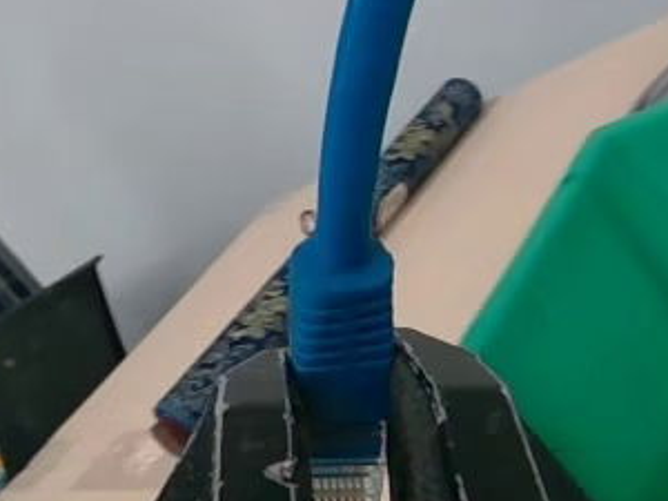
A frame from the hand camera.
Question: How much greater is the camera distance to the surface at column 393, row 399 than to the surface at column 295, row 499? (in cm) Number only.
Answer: 2.6

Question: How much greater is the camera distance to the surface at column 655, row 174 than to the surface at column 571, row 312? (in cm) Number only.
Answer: 3.9

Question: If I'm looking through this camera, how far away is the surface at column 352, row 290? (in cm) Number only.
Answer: 8.6

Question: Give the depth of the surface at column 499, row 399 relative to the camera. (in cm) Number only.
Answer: 8.0

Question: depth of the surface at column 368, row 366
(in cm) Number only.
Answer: 9.0

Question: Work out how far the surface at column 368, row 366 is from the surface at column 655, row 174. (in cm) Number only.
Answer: 21.2

